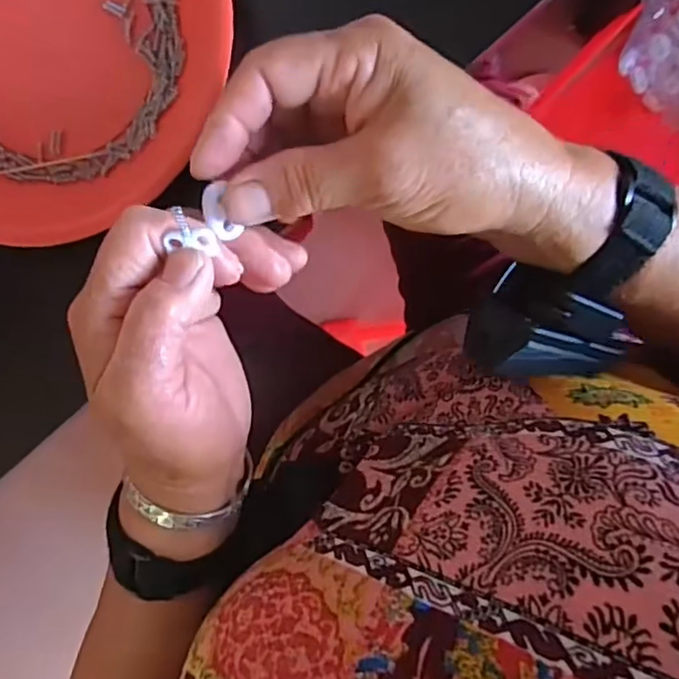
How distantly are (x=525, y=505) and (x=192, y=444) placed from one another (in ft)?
0.381

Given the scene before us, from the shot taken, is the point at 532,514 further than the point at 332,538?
No

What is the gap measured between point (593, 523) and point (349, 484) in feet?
0.344

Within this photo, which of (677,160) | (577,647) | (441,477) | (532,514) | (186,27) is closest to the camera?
(577,647)

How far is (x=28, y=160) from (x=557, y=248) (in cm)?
26.0

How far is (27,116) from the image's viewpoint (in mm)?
313

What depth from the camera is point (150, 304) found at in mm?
207

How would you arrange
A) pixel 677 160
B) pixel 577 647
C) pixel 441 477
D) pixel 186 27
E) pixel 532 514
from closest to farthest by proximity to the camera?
pixel 577 647 → pixel 532 514 → pixel 441 477 → pixel 186 27 → pixel 677 160

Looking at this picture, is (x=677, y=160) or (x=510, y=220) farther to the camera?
(x=677, y=160)

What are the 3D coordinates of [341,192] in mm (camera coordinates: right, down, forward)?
(0, -51, 214)

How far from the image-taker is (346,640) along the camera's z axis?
0.703 feet

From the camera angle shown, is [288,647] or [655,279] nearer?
[288,647]

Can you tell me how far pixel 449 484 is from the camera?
0.797 ft

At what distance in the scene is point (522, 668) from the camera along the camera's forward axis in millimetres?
187

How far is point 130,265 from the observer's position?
214mm

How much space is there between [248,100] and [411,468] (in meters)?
0.159

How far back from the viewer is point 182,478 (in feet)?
0.766

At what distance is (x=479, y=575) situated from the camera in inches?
8.26

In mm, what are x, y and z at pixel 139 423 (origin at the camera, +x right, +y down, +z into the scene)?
(-68, 28, 210)

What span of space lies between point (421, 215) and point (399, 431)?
0.119 m

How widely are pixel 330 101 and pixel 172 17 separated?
139mm

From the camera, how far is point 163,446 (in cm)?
21.7

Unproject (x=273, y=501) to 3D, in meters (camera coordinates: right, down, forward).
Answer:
(-0.031, 0.074, 0.291)
